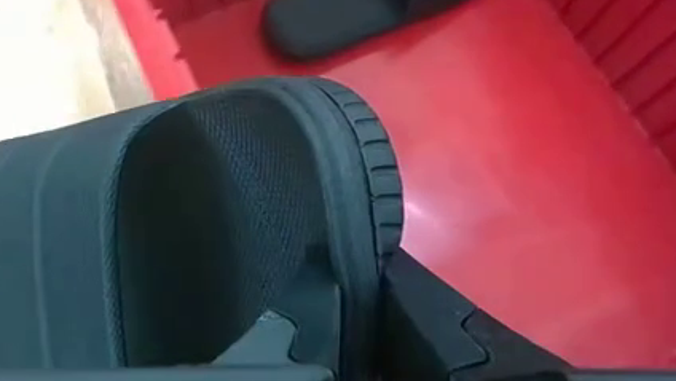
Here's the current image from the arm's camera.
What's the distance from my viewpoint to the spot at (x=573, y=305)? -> roughly 47.7 cm
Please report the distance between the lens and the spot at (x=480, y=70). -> roughly 54.0 cm
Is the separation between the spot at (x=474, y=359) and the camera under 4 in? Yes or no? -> yes
